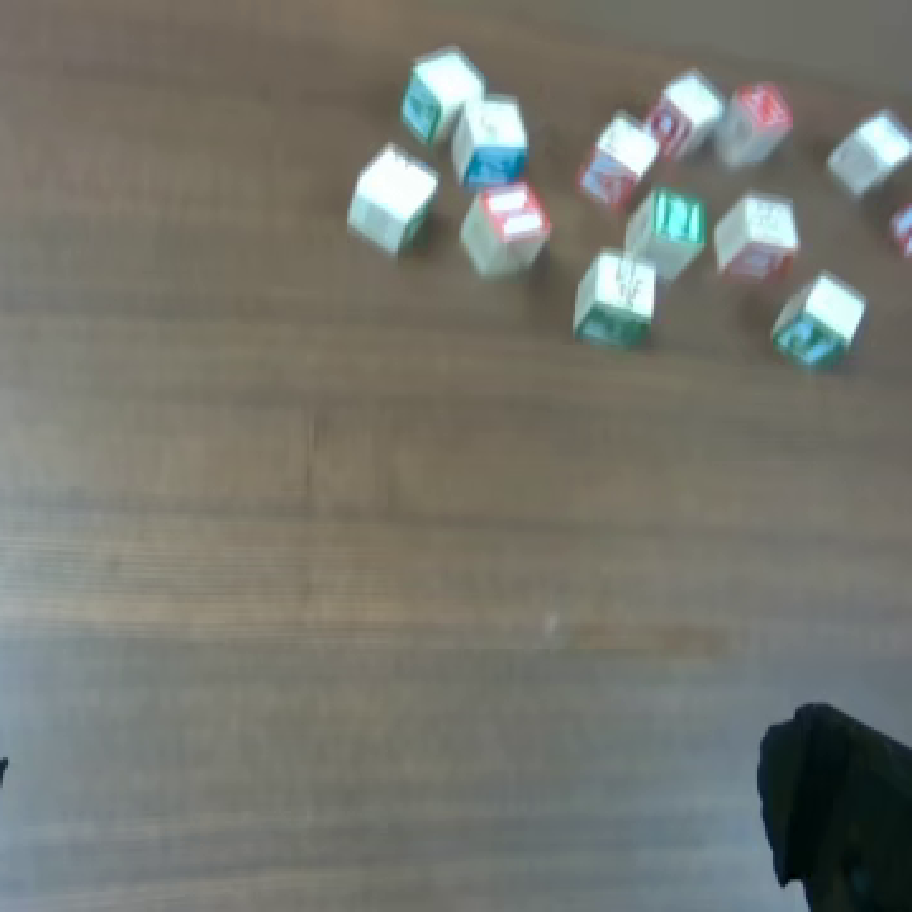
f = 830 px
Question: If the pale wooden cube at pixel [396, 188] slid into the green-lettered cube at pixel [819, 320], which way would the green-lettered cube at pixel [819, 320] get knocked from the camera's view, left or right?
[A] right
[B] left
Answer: [A]

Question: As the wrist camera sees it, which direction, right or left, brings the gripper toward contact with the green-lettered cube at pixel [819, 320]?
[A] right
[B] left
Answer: [A]

